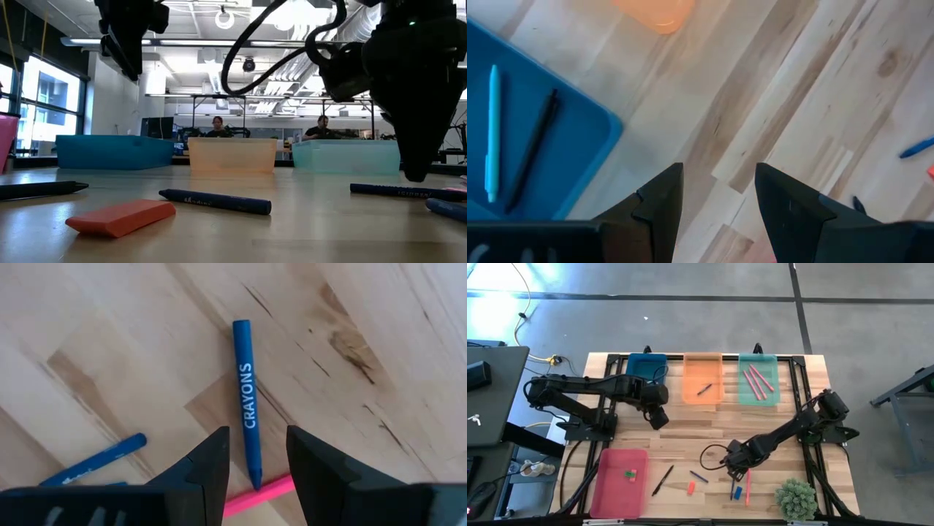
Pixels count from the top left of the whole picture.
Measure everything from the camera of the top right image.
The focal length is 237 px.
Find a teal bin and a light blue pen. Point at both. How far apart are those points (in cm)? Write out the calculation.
Teal bin: at (576, 146), depth ≈ 26.3 cm
Light blue pen: at (493, 131), depth ≈ 25.1 cm
Offset in the image plane ≈ 8.5 cm
Depth offset = 26.3 − 25.1 = 1.2 cm
Straight-line distance = √(offset in the image plane² + depth offset²) = √(8.5² + 1.2²) = 8.6 cm
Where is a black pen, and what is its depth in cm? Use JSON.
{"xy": [532, 149], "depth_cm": 25.6}
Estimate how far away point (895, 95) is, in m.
0.28
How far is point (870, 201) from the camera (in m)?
0.28
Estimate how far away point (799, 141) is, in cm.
27.7
